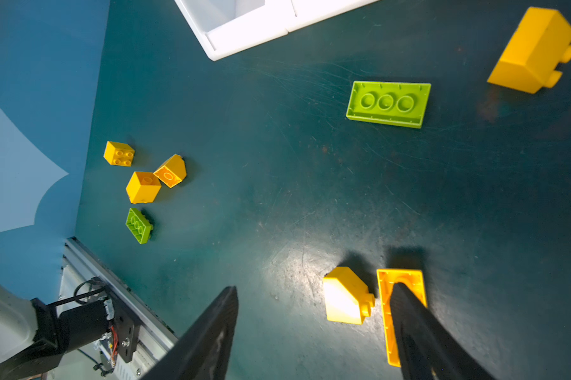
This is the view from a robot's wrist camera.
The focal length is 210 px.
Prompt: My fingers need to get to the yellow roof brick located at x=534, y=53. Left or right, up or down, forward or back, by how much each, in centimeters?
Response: right by 13 centimeters, up by 10 centimeters and forward by 9 centimeters

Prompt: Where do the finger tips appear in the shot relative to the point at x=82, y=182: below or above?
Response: below

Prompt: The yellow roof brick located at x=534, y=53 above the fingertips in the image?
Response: yes

